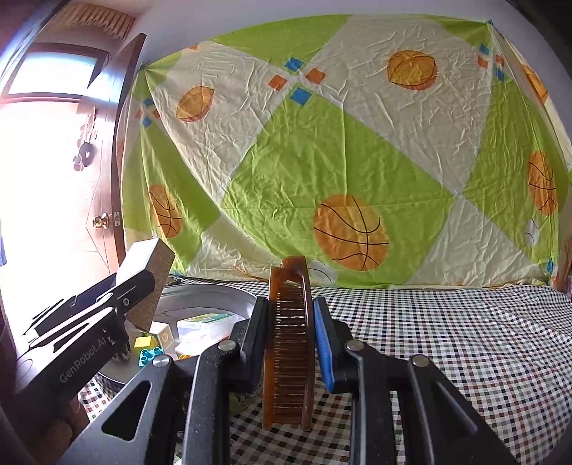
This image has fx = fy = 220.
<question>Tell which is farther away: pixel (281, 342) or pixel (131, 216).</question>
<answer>Seen from the camera, of pixel (281, 342) and pixel (131, 216) the further one is pixel (131, 216).</answer>
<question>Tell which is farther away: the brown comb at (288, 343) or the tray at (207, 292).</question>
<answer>Seen from the camera, of the brown comb at (288, 343) and the tray at (207, 292) the further one is the tray.</answer>
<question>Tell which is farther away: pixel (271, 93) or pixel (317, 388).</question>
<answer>Seen from the camera, of pixel (271, 93) and pixel (317, 388) the further one is pixel (271, 93).</answer>
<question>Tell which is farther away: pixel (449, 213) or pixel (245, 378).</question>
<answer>Seen from the camera, of pixel (449, 213) and pixel (245, 378) the further one is pixel (449, 213).</answer>
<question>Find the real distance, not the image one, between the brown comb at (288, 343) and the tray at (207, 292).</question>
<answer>The tray at (207, 292) lies at a distance from the brown comb at (288, 343) of about 30.6 centimeters.</answer>
